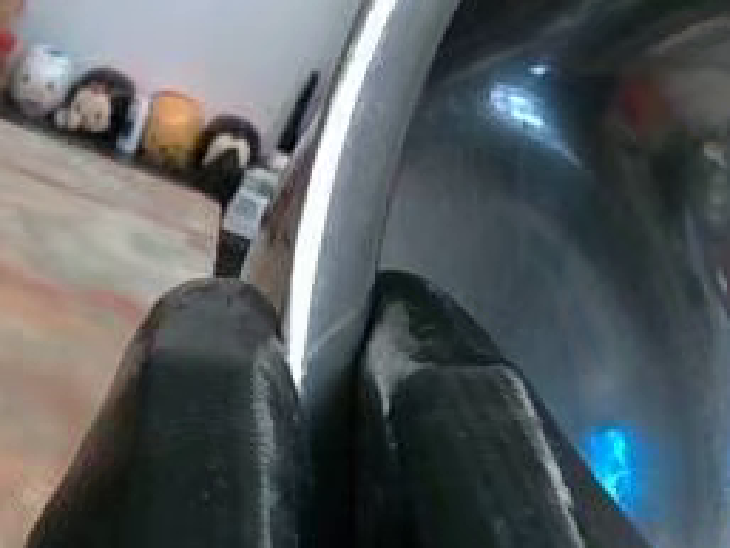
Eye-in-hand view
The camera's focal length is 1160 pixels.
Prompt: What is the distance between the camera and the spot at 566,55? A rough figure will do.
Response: 168 mm.

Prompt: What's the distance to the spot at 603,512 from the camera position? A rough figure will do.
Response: 69 mm.

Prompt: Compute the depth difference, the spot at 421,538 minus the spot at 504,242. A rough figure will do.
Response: -103 mm.

